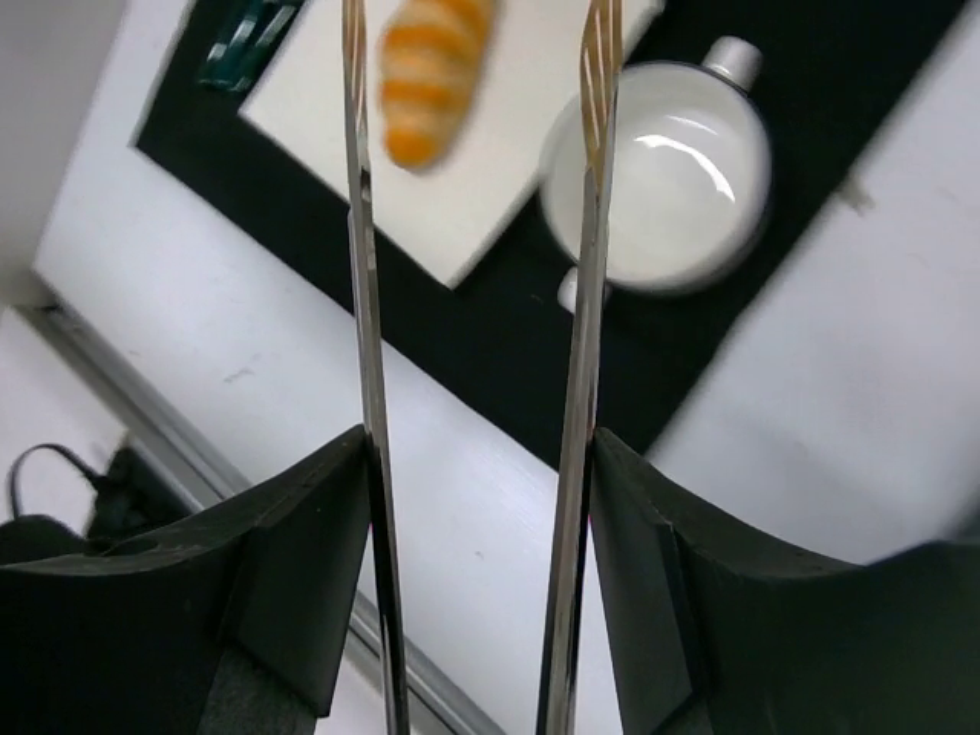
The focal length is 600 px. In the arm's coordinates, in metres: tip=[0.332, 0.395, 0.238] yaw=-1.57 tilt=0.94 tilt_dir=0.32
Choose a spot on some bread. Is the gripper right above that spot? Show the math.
Bread: at (434, 42)
Where the gripper would land: (637, 398)
Gap right in the image ≈ -0.108 m
Gap up in the image ≈ 0.201 m
Image right, in the arm's axes = (cos(yaw), sin(yaw)) = (cos(-1.57), sin(-1.57)) = (0.001, -1.000)
Image up, in the arm's axes = (-sin(yaw), cos(yaw)) = (1.000, 0.001)
Move = gap right × image right + gap up × image up = -0.108 × (0.001, -1.000) + 0.201 × (1.000, 0.001) = (0.201, 0.108) m
Goal = tip + move = (0.332, 0.395) + (0.201, 0.108) = (0.533, 0.503) m
Distance to move = √(0.201² + 0.108²) = 0.228 m
Lined up (within 0.02 m)? 0.228 ≥ 0.02, so no
